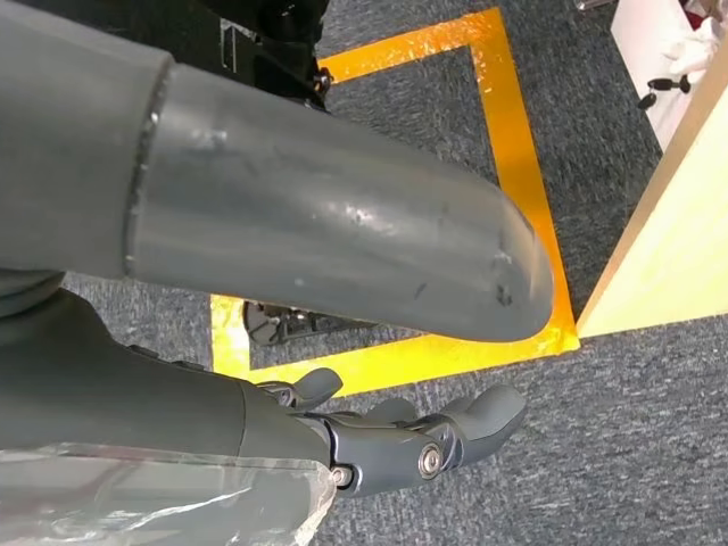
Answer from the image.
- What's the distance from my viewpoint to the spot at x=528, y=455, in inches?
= 25.9
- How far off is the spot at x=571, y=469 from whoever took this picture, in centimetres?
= 63.8
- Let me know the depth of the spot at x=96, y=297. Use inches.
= 37.3
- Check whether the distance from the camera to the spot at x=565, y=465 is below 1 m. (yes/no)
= yes
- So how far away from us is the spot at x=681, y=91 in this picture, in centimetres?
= 63.4
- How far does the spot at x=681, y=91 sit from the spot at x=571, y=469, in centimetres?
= 53.1
